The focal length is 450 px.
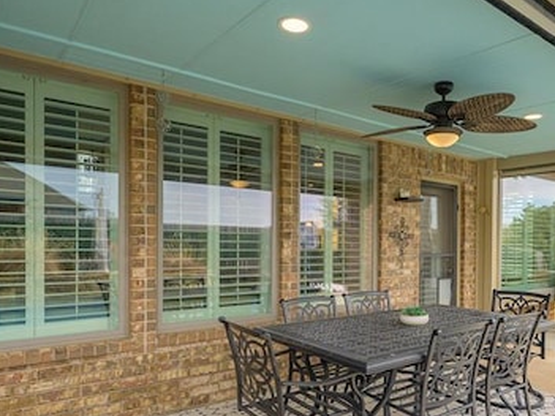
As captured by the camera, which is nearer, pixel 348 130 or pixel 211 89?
pixel 211 89

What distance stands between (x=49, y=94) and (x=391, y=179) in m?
3.41

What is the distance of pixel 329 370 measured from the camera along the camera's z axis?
3391 mm

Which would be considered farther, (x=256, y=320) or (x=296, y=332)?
(x=256, y=320)

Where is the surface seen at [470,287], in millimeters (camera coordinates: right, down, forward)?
(2698, 1103, 5934)

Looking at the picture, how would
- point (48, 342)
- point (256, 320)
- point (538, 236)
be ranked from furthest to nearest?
point (538, 236)
point (256, 320)
point (48, 342)

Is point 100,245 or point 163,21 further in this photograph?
point 100,245

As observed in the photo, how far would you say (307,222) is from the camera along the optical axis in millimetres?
4610

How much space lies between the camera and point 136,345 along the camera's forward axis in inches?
138

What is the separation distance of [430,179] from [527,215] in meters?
2.26

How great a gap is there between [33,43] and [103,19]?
2.17 ft

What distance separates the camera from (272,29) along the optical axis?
2.70 meters

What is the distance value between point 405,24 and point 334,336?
192cm

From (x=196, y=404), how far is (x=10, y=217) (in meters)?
1.95

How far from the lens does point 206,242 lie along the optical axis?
13.0 feet

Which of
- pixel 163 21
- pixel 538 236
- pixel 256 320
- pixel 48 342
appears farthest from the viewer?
pixel 538 236

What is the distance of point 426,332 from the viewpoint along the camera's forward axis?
2.98 meters

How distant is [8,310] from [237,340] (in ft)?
5.60

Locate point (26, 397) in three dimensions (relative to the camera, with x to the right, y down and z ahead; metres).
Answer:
(-1.66, 1.28, 3.10)

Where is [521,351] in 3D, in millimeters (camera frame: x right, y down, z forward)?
(1709, 1006, 2900)

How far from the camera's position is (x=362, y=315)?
3.69m

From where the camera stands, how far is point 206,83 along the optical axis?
365cm

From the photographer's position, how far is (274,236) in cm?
432
